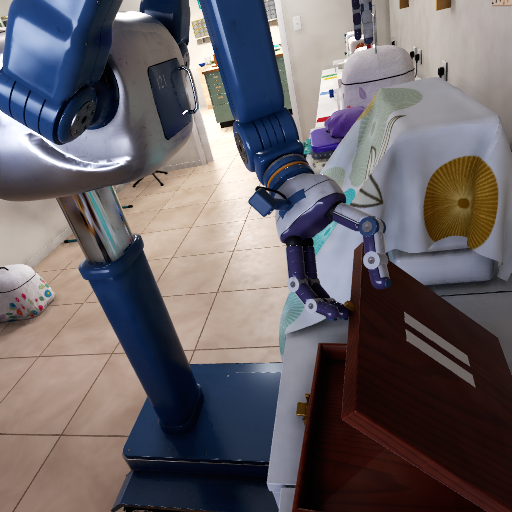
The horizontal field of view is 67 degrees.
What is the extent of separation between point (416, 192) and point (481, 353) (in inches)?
10.70

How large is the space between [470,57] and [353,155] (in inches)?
38.19

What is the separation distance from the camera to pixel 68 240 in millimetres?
3448

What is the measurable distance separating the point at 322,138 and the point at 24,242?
107.41 inches

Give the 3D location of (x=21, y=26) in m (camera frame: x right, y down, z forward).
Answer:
(-0.267, -0.261, 0.442)

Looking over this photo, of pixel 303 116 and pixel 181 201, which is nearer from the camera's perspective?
pixel 181 201

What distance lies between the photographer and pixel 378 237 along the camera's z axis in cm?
38.7

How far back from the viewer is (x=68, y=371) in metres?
1.970

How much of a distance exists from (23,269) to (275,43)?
7.058 m

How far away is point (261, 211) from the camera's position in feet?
1.338

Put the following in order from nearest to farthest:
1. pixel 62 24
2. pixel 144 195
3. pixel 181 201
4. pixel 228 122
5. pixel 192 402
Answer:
1. pixel 62 24
2. pixel 192 402
3. pixel 181 201
4. pixel 144 195
5. pixel 228 122

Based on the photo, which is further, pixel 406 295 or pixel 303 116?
pixel 303 116

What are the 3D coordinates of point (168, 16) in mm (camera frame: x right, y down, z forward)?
(-184, -505, 819)

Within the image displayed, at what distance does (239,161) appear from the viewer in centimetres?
444.7

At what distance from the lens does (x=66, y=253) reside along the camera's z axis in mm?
3267

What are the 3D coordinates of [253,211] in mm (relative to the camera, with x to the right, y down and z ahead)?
(-20, -362, 3165)

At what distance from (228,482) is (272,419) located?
208 mm

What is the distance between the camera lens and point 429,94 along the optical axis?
79.4 cm

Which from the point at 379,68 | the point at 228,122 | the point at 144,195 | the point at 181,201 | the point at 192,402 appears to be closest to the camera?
the point at 192,402

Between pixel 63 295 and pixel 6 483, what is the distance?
1.363 meters

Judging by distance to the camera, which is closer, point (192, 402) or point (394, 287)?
point (394, 287)

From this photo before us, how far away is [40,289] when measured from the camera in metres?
2.524

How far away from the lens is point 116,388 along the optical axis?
1.794 metres
